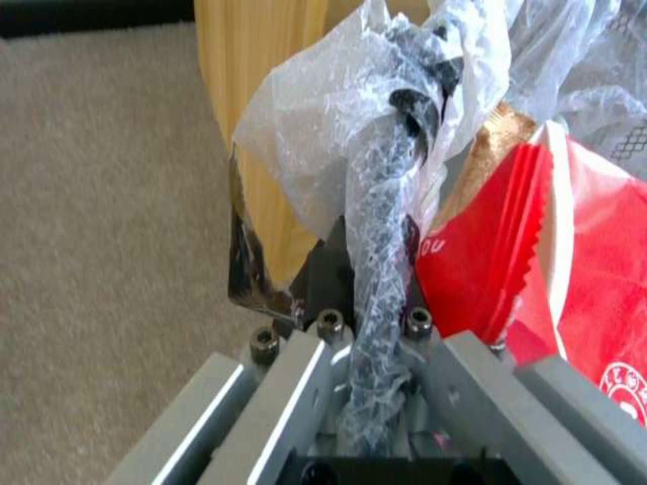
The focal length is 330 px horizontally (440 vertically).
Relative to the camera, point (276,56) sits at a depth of 11.3 in.
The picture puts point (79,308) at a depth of 15.2 in.
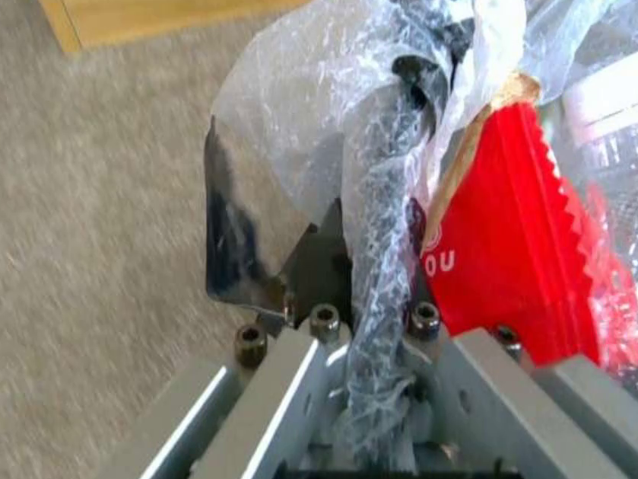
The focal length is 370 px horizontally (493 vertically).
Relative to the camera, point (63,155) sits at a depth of 12.9 in.
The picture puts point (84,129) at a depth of 13.2 in.
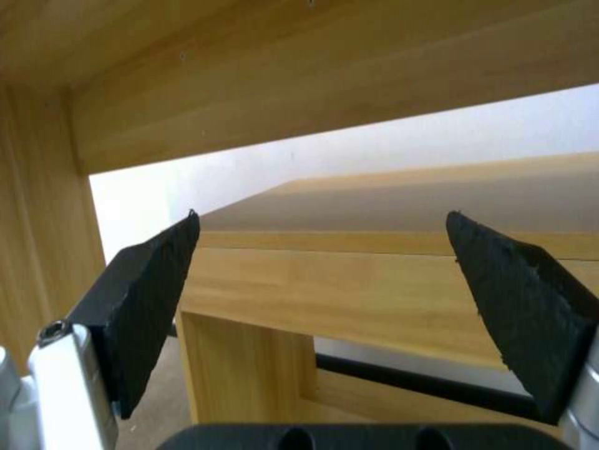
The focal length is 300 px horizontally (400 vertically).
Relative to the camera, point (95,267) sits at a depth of 36.7 in.
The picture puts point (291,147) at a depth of 34.2 in.
